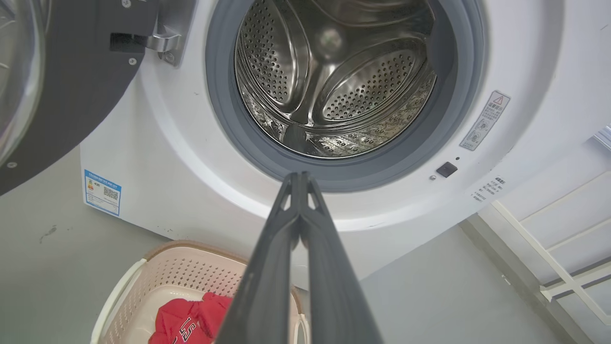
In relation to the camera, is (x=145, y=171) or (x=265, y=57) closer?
(x=145, y=171)

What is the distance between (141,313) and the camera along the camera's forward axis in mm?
424

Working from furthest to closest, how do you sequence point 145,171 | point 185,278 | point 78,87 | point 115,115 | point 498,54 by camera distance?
1. point 185,278
2. point 145,171
3. point 115,115
4. point 498,54
5. point 78,87

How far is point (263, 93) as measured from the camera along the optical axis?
713 millimetres

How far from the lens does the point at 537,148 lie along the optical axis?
30.3 cm

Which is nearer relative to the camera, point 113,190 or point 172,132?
point 172,132

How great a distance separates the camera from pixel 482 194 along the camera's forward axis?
1.181 ft

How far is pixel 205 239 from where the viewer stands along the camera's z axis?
50.0 centimetres

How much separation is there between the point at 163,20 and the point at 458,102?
1.213 feet

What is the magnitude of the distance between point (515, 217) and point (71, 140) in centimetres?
213.4

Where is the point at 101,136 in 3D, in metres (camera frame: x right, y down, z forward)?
(-0.313, -0.046, 0.361)

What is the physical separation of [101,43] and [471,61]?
379mm

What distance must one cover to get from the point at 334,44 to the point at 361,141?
270 mm

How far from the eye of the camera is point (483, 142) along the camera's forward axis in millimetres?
327

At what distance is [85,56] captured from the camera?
0.205 metres

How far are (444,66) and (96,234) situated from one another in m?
0.682

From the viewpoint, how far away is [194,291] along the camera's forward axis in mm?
485

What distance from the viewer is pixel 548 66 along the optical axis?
24.8 centimetres

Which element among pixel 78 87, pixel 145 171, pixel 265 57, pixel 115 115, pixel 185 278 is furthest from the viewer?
pixel 265 57

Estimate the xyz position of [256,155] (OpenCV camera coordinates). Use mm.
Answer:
(-75, -17, 379)

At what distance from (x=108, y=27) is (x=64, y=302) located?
1.492 feet

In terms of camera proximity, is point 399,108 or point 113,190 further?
point 399,108

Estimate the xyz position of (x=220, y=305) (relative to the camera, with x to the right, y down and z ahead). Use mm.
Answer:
(-156, 262, 443)
